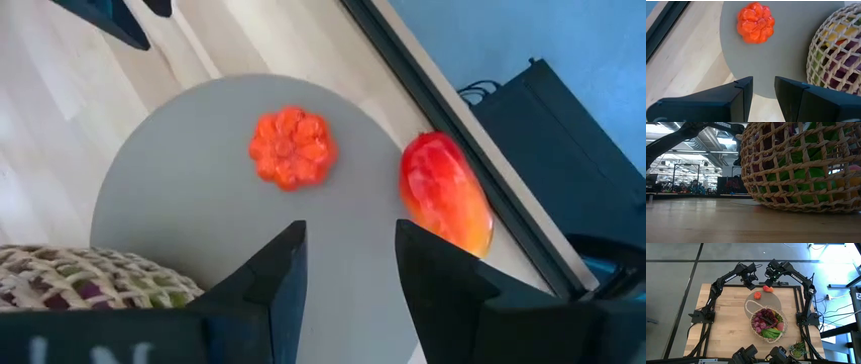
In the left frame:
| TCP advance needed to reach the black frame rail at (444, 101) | 0.216 meters. |
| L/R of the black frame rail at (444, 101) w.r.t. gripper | Right. |
